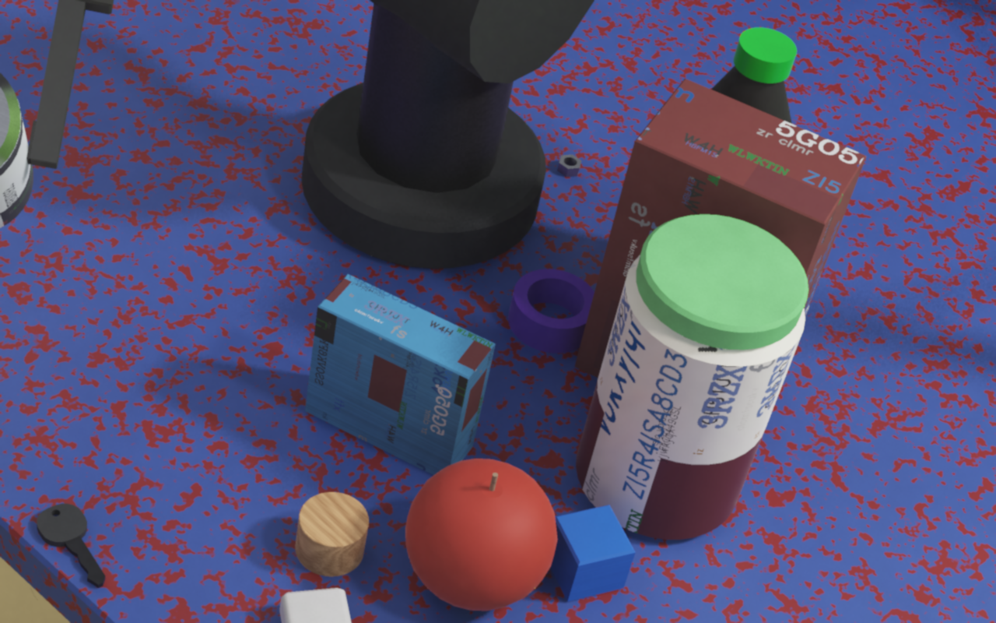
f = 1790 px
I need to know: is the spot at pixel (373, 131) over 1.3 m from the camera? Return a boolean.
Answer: False
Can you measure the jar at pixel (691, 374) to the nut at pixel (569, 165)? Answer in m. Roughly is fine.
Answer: 0.31 m.
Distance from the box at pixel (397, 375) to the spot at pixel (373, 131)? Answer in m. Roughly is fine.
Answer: 0.18 m.
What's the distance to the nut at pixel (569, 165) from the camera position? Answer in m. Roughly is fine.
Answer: 1.10 m.
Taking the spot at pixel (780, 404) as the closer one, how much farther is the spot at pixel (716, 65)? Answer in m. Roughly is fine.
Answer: 0.22 m.
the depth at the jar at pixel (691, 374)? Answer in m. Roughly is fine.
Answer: 0.81 m.
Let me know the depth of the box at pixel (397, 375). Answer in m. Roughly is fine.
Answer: 0.87 m.
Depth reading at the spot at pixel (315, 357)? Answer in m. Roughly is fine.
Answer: 0.89 m.
